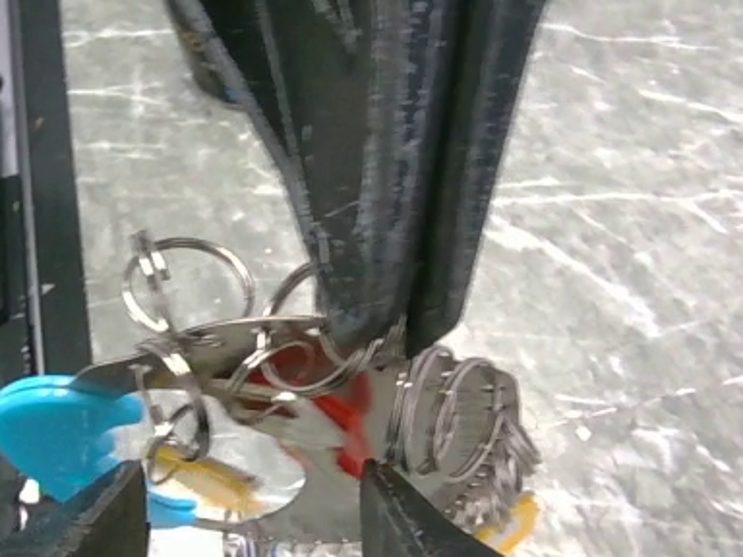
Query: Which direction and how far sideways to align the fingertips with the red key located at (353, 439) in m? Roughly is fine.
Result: right 0.02 m
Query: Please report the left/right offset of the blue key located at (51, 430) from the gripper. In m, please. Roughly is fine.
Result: left 0.04 m
